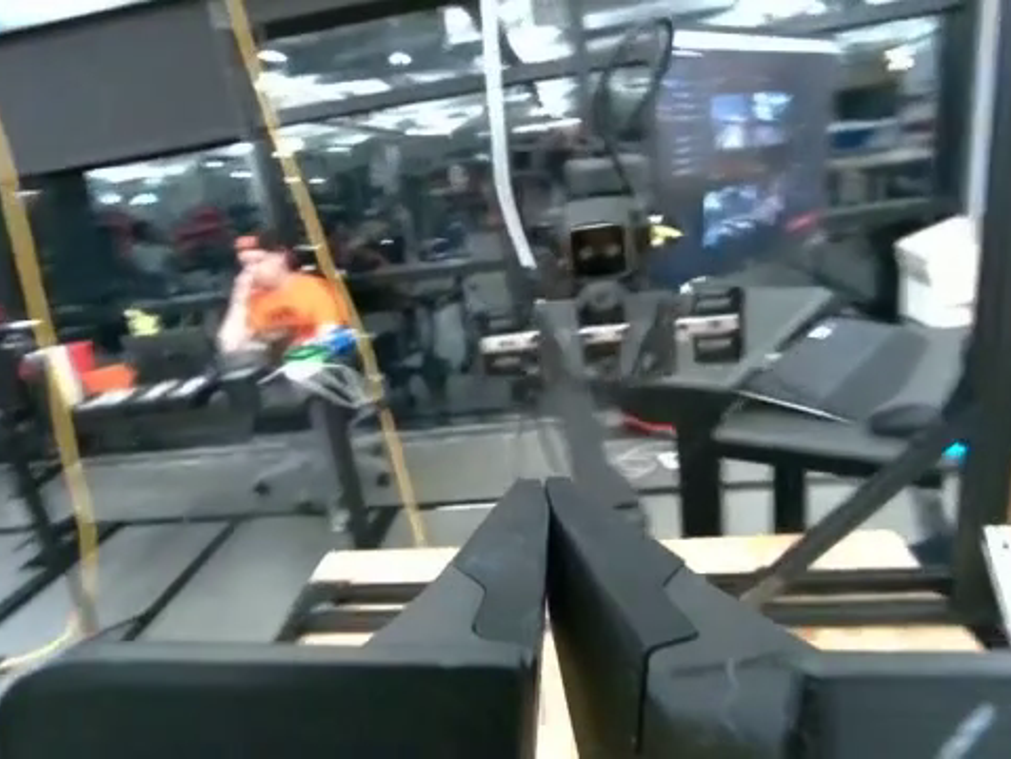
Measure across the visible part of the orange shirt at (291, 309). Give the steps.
Real span ≈ 39.8 cm
Endpoints: (248, 327), (334, 292)
Span in pixels = √((334 - 248)² + (327 - 292)²) = 93 px
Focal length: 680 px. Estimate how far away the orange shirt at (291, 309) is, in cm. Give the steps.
Distance = focal length · real span / span in pixels = 680 · 39.8 / 93 = 291.0 cm
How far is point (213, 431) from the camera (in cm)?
369.6
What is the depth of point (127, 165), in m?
3.47
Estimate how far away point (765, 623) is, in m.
0.06
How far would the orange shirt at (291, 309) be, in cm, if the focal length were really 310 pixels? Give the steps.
Distance = focal length · real span / span in pixels = 310 · 39.8 / 93 = 132.7 cm
